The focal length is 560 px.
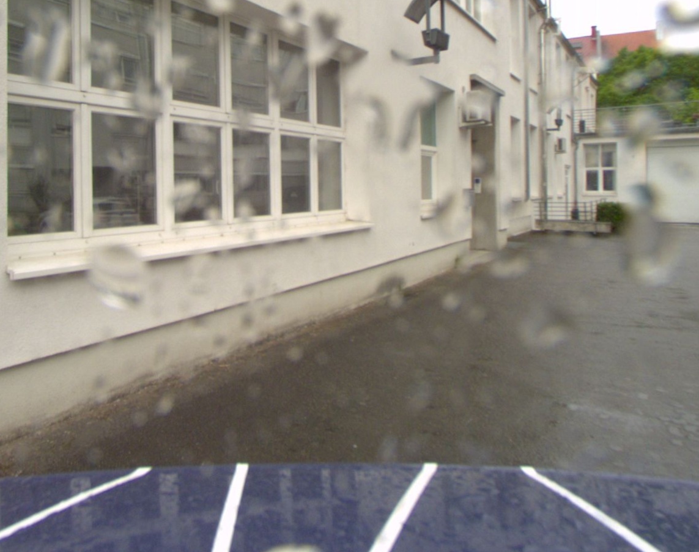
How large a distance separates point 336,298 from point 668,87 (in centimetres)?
5555

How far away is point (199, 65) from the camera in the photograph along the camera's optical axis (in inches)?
221

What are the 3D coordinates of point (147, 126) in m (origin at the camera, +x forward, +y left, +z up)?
(4.03, 1.59, 1.15)

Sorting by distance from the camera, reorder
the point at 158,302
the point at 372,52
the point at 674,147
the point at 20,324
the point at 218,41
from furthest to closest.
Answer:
the point at 674,147
the point at 372,52
the point at 218,41
the point at 158,302
the point at 20,324

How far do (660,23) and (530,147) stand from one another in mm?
60000

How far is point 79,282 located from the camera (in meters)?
3.55

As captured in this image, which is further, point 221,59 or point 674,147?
point 674,147

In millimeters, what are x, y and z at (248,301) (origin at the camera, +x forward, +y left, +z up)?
(4912, 930, -221)

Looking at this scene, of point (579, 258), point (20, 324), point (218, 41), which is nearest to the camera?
point (20, 324)

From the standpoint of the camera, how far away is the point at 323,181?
7237 mm

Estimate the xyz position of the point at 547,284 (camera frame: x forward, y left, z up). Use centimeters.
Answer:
(982, -301, -6)

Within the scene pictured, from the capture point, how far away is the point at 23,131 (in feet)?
10.2

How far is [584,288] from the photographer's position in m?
9.87

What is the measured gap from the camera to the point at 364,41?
21.4 feet

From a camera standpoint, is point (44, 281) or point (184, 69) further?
point (184, 69)

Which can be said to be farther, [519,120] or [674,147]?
[674,147]

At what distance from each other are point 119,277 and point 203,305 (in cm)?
81

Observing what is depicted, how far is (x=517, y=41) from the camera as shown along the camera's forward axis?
17.2 metres

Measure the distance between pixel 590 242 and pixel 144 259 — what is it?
15.4 meters

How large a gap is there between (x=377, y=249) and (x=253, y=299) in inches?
104

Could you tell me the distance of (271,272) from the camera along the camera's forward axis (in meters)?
5.17

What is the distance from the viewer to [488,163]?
42.3 feet

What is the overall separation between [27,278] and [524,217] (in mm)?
16746
